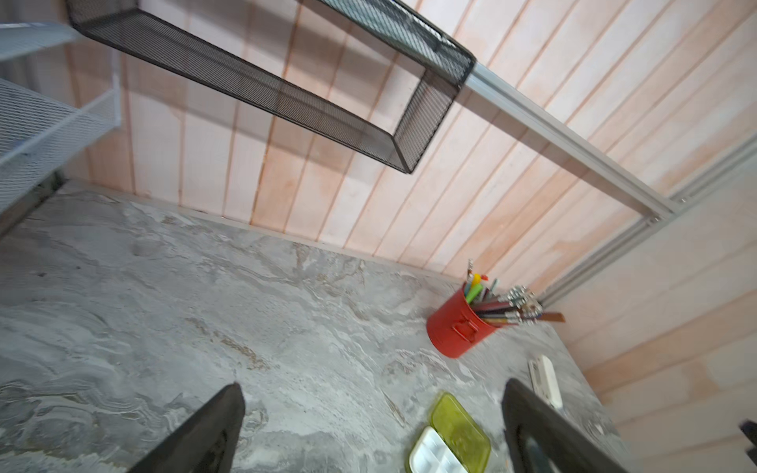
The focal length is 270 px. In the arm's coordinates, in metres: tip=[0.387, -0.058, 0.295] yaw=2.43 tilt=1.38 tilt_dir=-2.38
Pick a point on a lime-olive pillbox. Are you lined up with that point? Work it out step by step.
Lime-olive pillbox: at (460, 430)
Going straight down, the gripper lands: below the image
Error right in the image ≈ 0.286 m
Error up in the image ≈ 0.106 m
Image right, in the arm's axes = (cos(yaw), sin(yaw)) = (cos(2.43), sin(2.43)) = (-0.757, 0.653)
Image up, in the arm's axes = (-sin(yaw), cos(yaw)) = (-0.653, -0.757)
Move = error right × image right + error up × image up = 0.286 × (-0.757, 0.653) + 0.106 × (-0.653, -0.757) = (-0.286, 0.107) m
Goal = tip + move = (0.387, -0.058) + (-0.286, 0.107) = (0.101, 0.049) m
Distance to move = √((-0.286)² + 0.107²) = 0.305 m
Lined up (within 0.02 m)? 0.305 ≥ 0.02, so no
